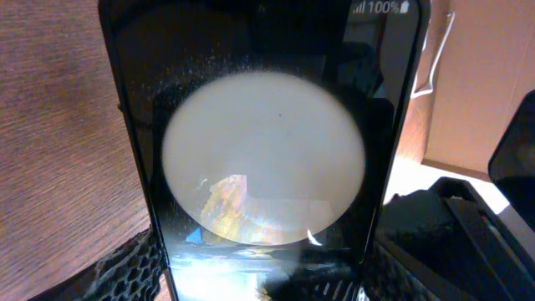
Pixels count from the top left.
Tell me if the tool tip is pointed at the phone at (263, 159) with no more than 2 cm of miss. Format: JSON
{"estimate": false}
